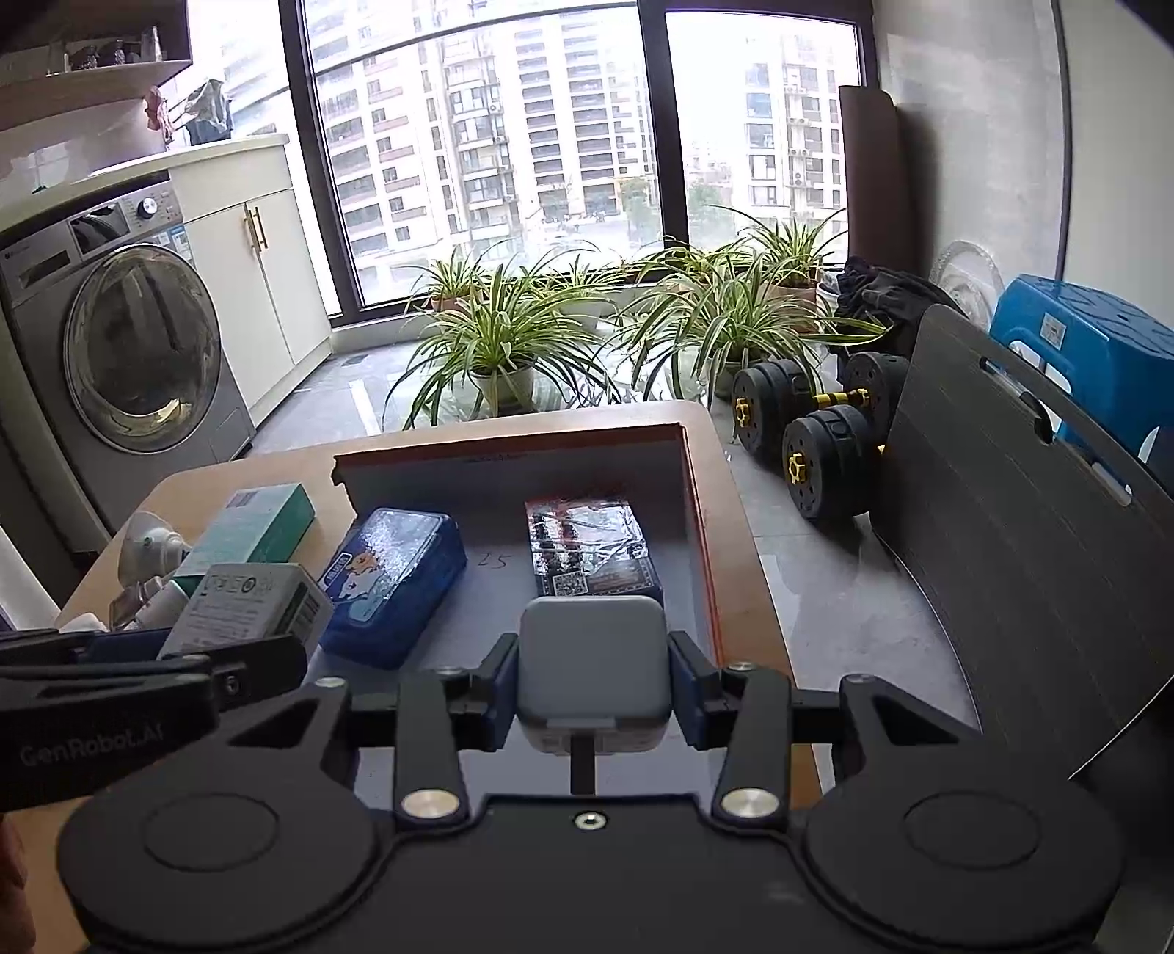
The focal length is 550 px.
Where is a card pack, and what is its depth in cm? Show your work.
Position in the image: (591, 551)
Endpoints: (531, 553), (647, 549)
Size in pixels = sqrt((647 - 531)**2 + (553 - 549)**2) = 116 px
Physical size ~ 6.0 cm
Distance = focal length * physical size / size in pixels = 550 * 6.0 / 116 = 28.4 cm
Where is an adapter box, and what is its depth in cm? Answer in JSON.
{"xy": [243, 606], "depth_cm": 15.4}
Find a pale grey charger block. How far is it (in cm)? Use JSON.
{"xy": [593, 657], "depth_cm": 11.3}
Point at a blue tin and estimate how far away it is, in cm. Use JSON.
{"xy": [393, 580], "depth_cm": 25.7}
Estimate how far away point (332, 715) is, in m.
0.075
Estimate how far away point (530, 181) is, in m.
1.578
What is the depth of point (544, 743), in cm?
11.1
